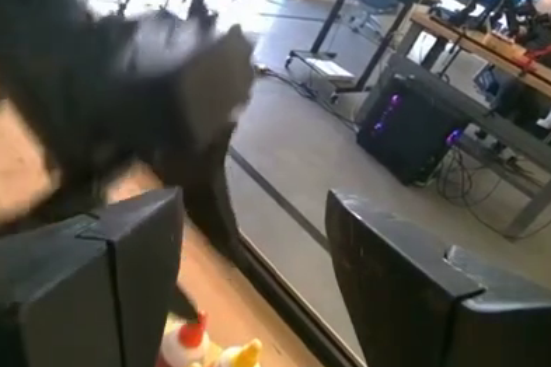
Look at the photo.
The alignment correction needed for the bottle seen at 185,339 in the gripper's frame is 0.031 metres left and 0.166 metres down.
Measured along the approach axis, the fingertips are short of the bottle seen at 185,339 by 0.121 metres.
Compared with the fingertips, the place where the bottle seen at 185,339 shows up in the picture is lower.
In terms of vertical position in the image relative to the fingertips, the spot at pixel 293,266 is further down.
